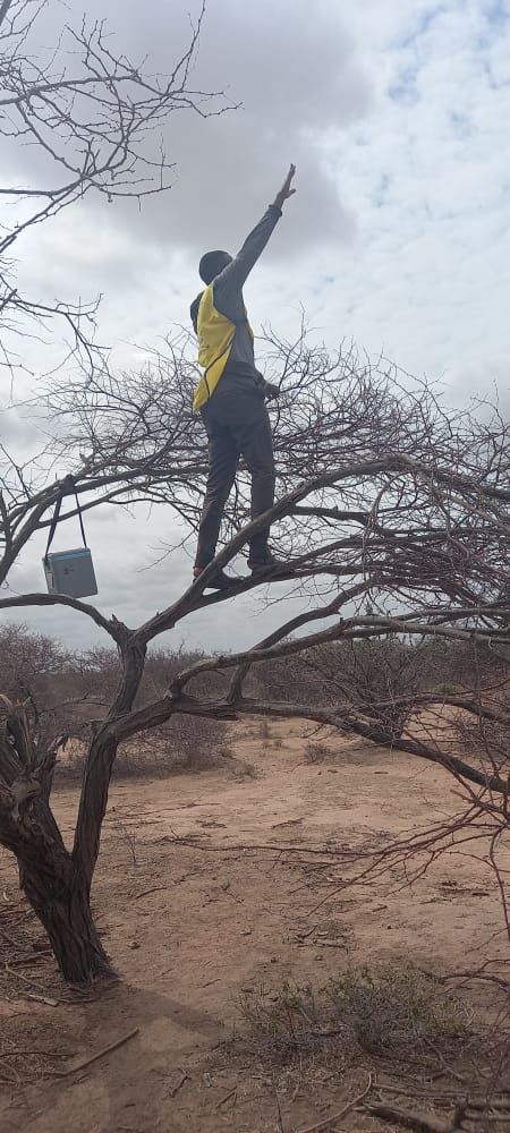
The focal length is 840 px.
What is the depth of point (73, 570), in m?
4.48
